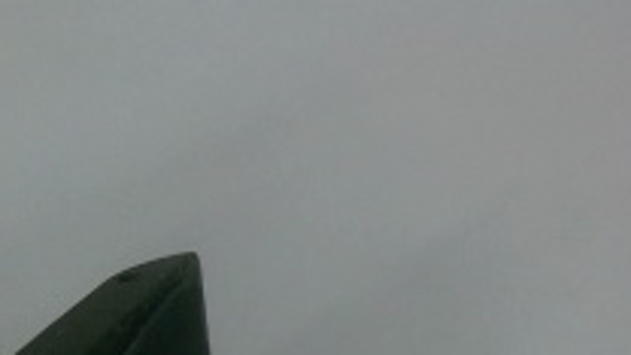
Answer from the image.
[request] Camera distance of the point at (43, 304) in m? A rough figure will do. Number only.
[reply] 0.20
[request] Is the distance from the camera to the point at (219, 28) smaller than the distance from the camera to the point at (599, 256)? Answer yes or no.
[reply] No.
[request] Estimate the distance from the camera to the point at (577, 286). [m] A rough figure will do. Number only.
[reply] 0.20
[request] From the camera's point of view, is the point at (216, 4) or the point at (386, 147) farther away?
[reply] point at (216, 4)
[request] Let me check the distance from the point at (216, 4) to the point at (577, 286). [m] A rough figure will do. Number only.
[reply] 0.18
